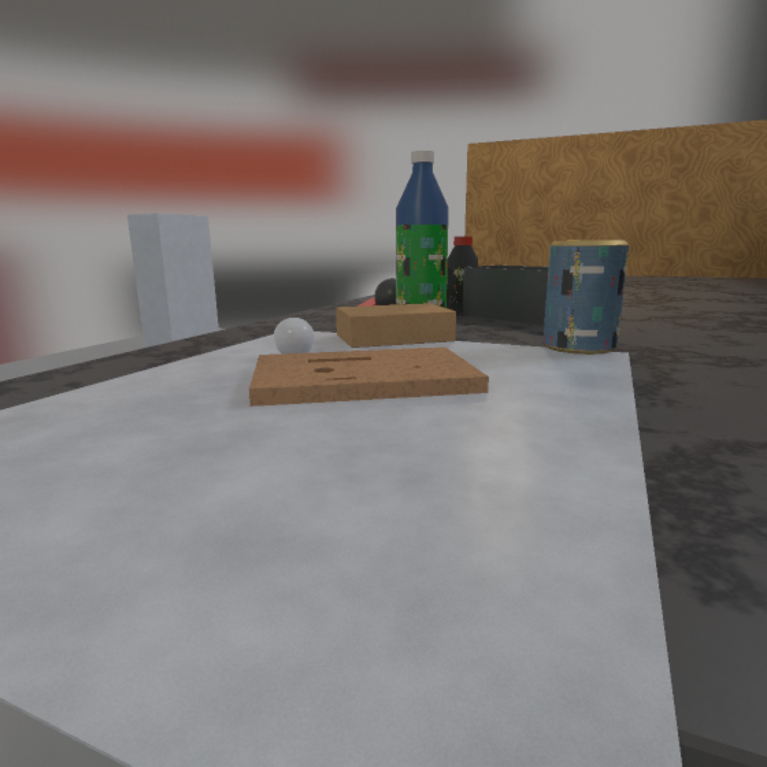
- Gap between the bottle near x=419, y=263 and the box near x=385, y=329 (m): 0.02
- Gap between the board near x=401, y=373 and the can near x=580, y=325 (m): 0.12
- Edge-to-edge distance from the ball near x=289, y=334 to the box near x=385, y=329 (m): 0.05
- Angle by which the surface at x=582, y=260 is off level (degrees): 90
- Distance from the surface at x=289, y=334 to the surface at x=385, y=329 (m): 0.12
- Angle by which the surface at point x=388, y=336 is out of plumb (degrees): 0
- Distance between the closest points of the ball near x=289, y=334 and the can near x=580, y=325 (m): 0.24
